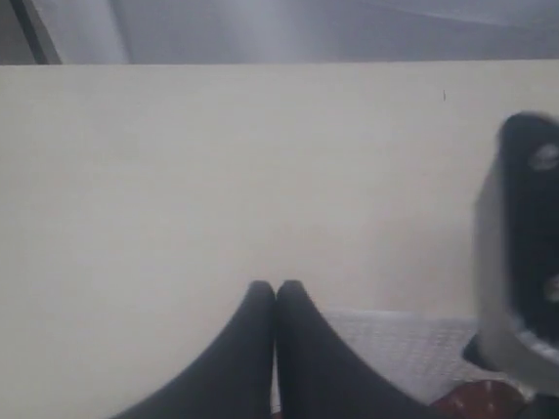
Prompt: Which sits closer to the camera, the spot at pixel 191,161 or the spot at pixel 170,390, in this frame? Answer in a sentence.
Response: The spot at pixel 170,390 is the nearer one.

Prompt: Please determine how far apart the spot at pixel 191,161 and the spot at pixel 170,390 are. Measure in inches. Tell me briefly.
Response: Straight line: 18.2 inches.

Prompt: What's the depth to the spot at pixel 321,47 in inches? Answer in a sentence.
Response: It's about 37.7 inches away.

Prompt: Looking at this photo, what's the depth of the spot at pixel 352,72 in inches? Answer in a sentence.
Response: I'd estimate 24.4 inches.

